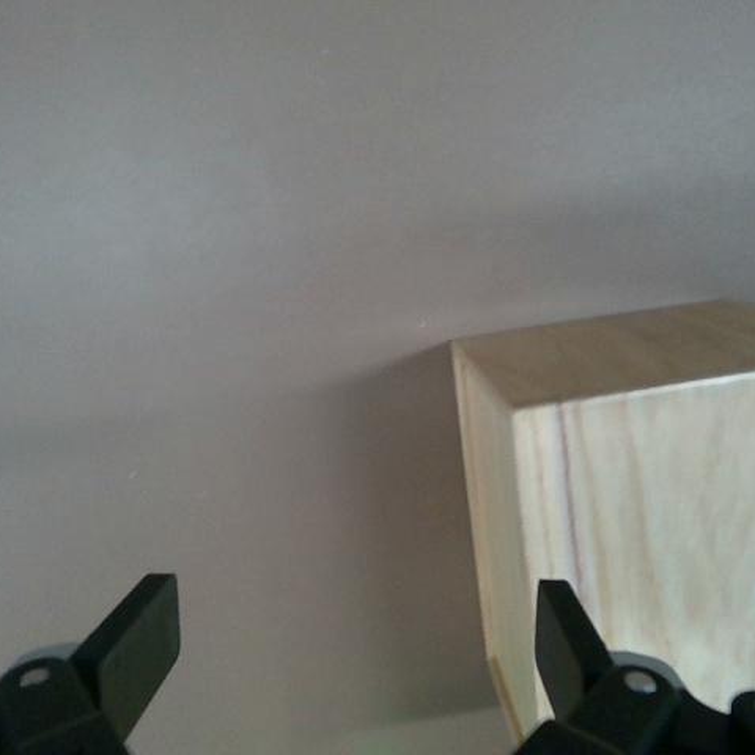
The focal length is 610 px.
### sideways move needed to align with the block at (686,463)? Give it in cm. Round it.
Right 18 cm

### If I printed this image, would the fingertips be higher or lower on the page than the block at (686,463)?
Lower

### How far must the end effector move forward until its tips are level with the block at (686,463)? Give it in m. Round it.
About 0.20 m

